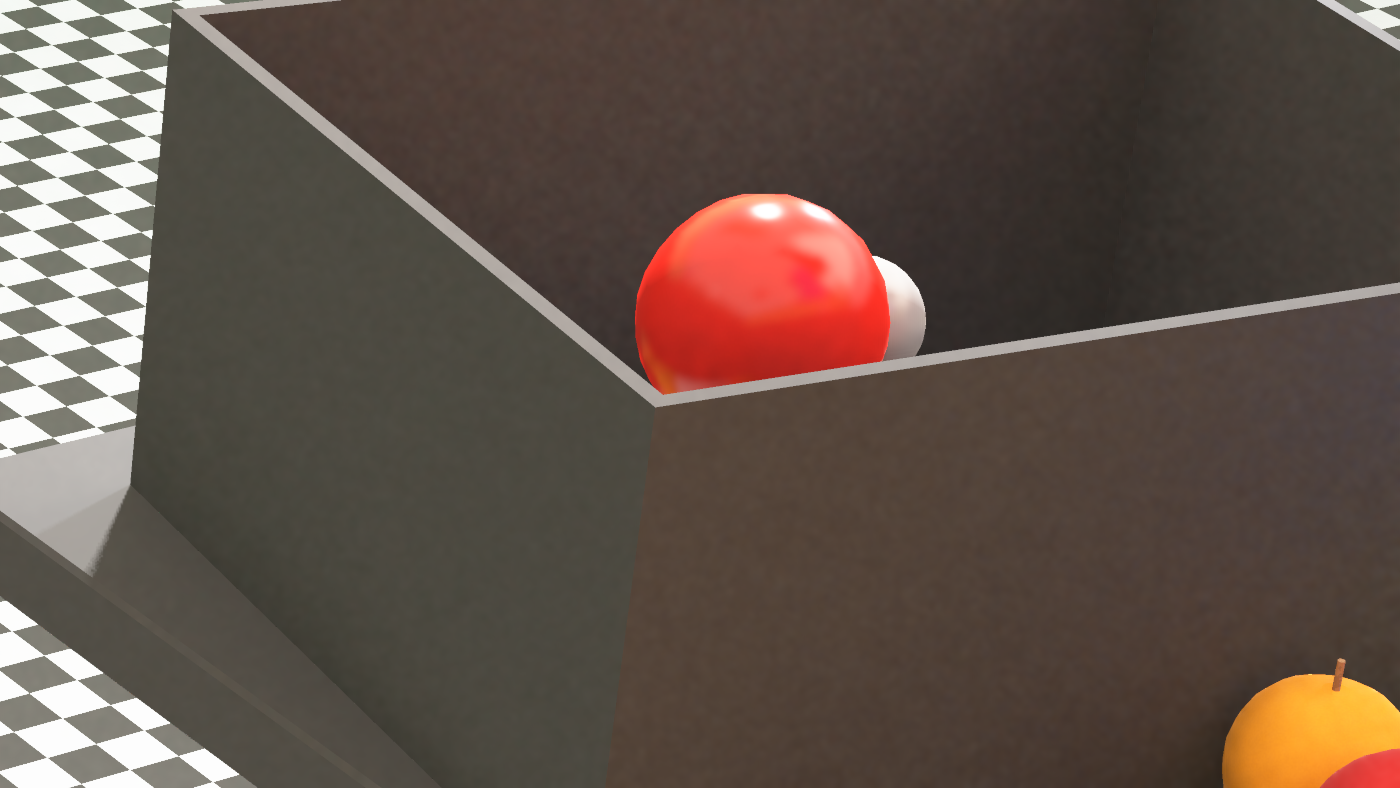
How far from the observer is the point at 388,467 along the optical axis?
1.713 meters

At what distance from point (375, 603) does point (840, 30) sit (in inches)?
12.49

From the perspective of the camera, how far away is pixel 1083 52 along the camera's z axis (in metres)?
2.002

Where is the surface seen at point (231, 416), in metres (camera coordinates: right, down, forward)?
(-0.150, 0.007, 1.799)

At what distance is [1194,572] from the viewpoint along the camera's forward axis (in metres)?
1.717

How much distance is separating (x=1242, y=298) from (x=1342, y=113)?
0.303 ft

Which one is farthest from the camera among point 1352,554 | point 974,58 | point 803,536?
point 974,58

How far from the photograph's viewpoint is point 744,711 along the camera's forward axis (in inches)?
64.64

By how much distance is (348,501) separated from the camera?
1738 millimetres

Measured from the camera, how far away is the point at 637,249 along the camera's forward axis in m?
1.932

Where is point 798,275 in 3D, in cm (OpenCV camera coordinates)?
(3.0, -3.6, 172.1)

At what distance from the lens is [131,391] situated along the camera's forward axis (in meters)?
3.796

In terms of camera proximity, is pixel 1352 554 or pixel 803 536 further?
pixel 1352 554

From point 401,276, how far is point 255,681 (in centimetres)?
15.0

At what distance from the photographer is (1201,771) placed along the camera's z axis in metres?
1.756

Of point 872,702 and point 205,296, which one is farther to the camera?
point 205,296

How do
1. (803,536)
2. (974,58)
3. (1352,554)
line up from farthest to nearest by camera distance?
(974,58) > (1352,554) > (803,536)

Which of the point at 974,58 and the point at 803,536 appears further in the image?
the point at 974,58

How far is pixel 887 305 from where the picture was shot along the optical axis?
174.9 cm

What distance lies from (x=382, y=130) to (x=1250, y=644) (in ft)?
1.111

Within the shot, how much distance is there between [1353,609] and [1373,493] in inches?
1.61

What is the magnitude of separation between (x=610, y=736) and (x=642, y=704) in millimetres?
13

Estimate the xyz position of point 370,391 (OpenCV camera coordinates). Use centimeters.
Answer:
(-10.0, -0.1, 171.6)
